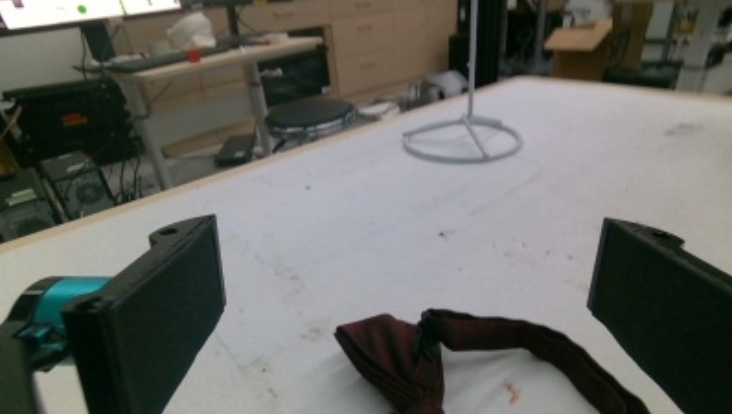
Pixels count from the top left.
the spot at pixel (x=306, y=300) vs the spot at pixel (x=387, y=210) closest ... The spot at pixel (x=306, y=300).
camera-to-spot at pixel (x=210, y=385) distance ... 7.9 inches.
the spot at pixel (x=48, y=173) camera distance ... 56.6 inches.
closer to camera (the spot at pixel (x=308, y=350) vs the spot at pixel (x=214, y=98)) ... The spot at pixel (x=308, y=350).
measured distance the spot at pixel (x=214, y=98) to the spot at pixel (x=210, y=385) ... 74.9 inches.
